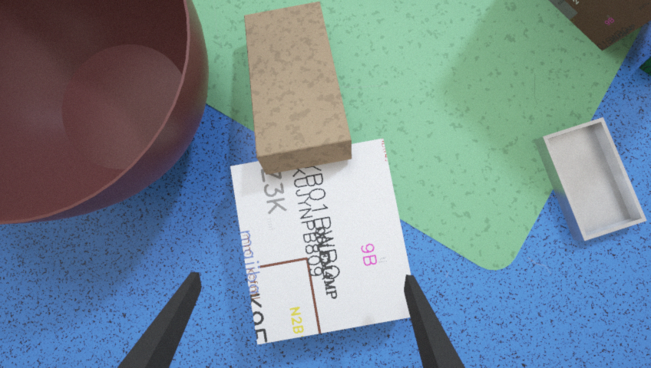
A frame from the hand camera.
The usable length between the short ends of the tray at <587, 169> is 67 mm.
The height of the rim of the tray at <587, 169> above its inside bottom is 8 mm.
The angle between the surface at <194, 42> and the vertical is 2°.
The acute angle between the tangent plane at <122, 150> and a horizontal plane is 0°.
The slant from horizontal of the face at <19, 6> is 63°.
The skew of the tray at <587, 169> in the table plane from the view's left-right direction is 72°.
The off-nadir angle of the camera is 6°.
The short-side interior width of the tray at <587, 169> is 37 mm.
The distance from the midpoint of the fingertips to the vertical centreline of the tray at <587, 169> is 194 mm.
